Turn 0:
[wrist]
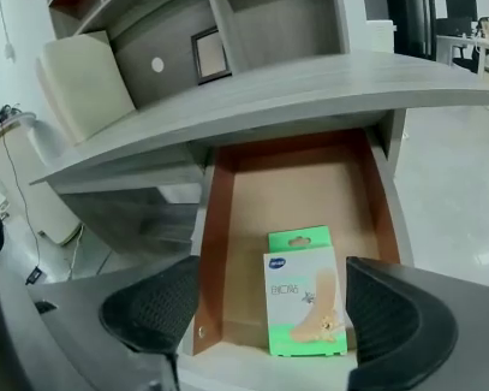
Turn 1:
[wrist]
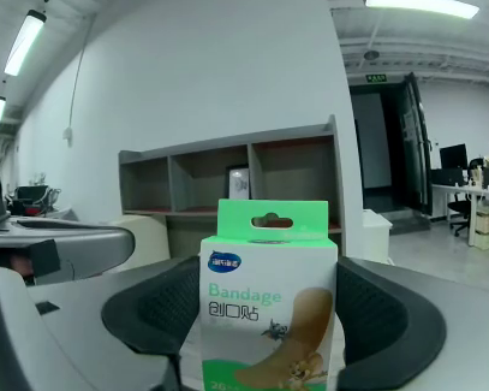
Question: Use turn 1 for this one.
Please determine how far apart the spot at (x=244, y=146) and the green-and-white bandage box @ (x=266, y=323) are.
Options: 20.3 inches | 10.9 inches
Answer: 20.3 inches

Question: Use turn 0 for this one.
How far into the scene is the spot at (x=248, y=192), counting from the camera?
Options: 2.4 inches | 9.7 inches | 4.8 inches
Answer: 9.7 inches

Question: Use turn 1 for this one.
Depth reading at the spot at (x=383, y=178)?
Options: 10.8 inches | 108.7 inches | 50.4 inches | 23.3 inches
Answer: 108.7 inches

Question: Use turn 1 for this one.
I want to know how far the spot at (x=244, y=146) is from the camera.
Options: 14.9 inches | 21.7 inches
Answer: 21.7 inches

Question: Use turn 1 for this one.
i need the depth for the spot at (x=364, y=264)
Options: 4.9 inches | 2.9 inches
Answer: 2.9 inches

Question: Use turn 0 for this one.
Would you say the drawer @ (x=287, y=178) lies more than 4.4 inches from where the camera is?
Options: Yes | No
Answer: Yes

